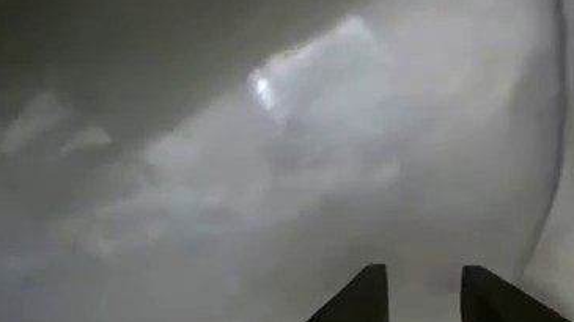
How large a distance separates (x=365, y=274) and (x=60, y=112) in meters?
0.068

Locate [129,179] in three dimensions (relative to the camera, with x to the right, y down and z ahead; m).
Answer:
(-0.032, 0.004, 0.112)

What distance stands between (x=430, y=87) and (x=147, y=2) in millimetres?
60

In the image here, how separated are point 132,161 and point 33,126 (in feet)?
0.063

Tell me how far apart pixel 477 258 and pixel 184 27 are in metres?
0.081

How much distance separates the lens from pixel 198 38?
0.360ft

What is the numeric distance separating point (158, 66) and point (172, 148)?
0.054 feet

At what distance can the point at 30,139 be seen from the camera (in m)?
0.111

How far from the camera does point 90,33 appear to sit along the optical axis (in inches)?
4.32

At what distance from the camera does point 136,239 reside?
11.3 centimetres

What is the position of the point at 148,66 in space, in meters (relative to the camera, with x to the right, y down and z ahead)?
(-0.027, -0.019, 0.110)

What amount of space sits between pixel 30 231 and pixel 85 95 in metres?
0.030

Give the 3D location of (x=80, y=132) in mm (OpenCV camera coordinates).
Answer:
(-40, -5, 111)

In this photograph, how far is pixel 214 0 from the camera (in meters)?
0.109

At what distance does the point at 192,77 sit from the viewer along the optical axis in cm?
11.1

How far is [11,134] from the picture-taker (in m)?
0.111

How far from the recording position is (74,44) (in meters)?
0.110

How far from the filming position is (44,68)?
0.110 m
